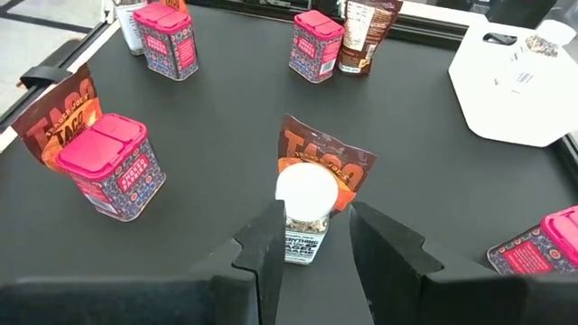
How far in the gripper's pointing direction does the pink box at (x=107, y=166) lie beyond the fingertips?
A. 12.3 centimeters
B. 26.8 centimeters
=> A.
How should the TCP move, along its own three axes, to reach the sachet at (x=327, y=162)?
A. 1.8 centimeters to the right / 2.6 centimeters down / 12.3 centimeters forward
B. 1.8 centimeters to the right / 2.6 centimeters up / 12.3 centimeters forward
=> A.
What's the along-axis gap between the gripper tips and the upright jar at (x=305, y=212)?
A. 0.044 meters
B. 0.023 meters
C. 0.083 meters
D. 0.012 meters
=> C.
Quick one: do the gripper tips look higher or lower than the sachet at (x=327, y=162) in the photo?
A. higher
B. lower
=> B.
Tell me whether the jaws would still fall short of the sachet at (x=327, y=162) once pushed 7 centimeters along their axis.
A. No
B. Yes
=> B.
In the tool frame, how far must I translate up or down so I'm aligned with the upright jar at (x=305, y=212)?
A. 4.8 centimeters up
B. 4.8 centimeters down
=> B.
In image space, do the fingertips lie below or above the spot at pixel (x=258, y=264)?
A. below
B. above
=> B.
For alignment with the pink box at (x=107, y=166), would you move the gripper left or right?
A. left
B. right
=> A.
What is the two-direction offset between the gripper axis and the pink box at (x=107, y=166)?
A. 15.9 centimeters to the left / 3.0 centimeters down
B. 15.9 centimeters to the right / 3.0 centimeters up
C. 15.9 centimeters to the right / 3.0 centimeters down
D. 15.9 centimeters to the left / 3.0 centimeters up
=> A.
